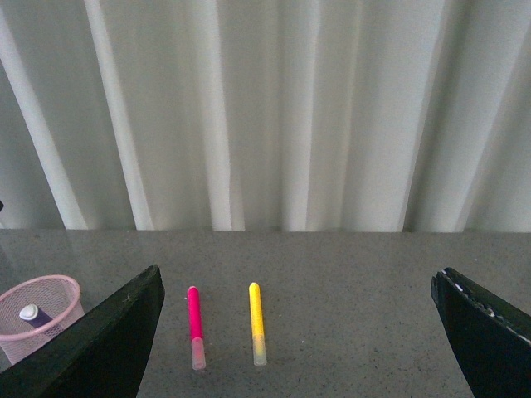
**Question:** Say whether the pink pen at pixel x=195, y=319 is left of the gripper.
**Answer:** Yes.

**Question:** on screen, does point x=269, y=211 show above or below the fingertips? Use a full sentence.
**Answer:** Point x=269, y=211 appears above the fingertips in the picture.

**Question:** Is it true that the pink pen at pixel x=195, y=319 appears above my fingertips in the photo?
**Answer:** No.

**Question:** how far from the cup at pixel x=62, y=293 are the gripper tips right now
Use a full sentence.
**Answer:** The cup at pixel x=62, y=293 is located 0.396 m from the end effector's fingertips.

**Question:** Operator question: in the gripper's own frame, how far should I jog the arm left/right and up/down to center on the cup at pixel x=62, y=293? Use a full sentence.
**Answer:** The alignment correction needed for the cup at pixel x=62, y=293 in the end effector's frame is 0.253 m left and 0.221 m down.

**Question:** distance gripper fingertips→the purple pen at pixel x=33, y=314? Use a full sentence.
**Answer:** From the end effector fingertips to the purple pen at pixel x=33, y=314 it is 0.383 m.

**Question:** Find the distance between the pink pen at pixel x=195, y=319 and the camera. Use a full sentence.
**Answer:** In camera coordinates, the pink pen at pixel x=195, y=319 has a depth of 0.442 m.

